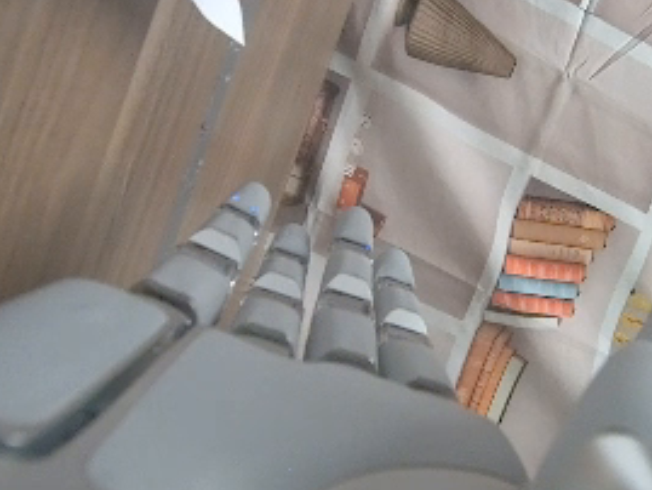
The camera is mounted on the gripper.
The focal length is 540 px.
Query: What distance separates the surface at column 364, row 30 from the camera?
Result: 21.8 inches
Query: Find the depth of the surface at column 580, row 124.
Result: 21.3 inches
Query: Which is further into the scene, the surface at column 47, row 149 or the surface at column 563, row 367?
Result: the surface at column 563, row 367
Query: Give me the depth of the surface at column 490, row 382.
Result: 22.9 inches
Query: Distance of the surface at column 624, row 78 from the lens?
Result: 20.8 inches
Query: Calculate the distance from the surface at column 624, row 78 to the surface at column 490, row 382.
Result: 13.3 inches
